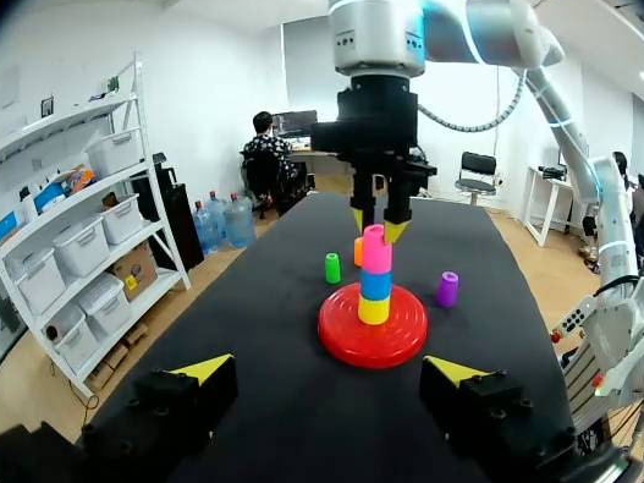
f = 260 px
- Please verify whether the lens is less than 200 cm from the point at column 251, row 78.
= no
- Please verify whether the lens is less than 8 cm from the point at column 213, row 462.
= no
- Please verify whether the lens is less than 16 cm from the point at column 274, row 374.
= no
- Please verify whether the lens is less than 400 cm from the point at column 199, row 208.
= yes
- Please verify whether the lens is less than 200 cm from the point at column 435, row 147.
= no
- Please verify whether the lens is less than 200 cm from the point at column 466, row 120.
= no
